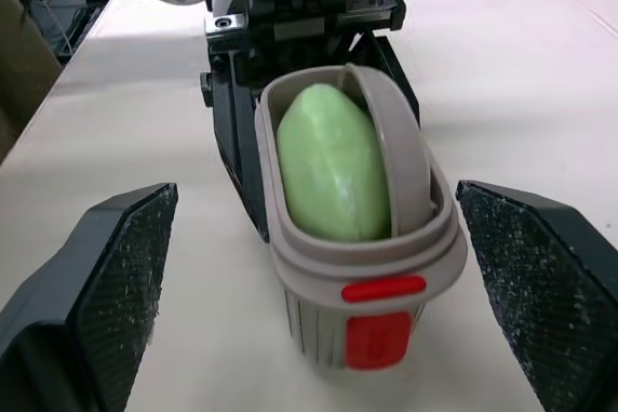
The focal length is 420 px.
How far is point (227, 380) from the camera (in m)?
0.13
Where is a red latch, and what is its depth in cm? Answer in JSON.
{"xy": [383, 290], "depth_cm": 9.0}
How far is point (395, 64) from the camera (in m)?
0.16
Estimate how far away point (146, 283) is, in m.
0.08
